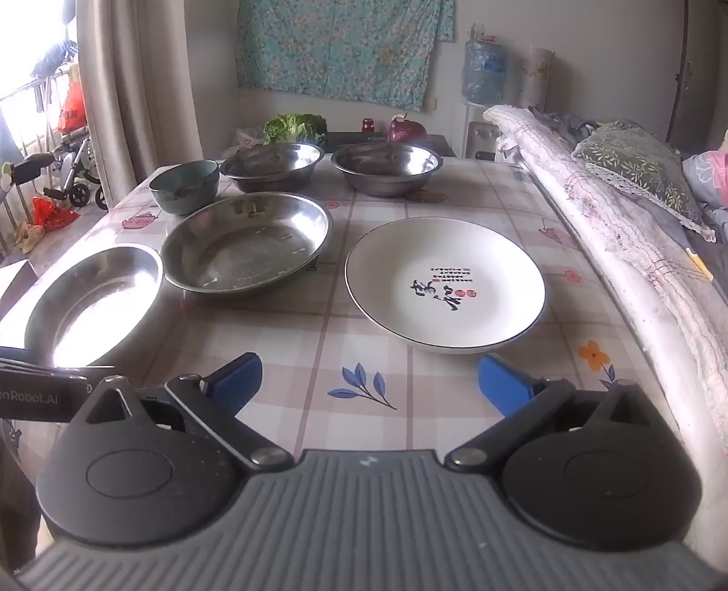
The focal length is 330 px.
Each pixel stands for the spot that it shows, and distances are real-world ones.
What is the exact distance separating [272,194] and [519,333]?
32.8cm

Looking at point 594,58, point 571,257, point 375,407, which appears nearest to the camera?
point 375,407

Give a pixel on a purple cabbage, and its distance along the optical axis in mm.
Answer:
(406, 130), 733 mm

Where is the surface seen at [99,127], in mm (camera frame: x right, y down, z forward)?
(-1308, -720, 1145)

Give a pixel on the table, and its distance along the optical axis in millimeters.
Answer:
(364,346), 273 millimeters

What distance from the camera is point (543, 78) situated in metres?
1.605

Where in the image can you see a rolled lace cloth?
(614, 255)

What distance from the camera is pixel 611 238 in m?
0.350

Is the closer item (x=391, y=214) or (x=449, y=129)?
(x=391, y=214)

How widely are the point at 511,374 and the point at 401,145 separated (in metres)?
0.502

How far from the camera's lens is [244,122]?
2.074 m

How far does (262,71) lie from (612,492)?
7.795 ft

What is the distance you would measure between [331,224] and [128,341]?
0.232 metres

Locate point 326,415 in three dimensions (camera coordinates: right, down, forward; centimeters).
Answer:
(-3.0, 9.7, 22.2)

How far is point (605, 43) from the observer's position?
1.427m

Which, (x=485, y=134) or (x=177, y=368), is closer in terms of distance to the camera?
(x=177, y=368)

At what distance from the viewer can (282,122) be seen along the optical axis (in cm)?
76.1

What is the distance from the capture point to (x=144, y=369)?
241 mm

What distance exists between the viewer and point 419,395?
23.5 centimetres

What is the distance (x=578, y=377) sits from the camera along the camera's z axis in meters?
0.238

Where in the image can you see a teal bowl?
[184,184]
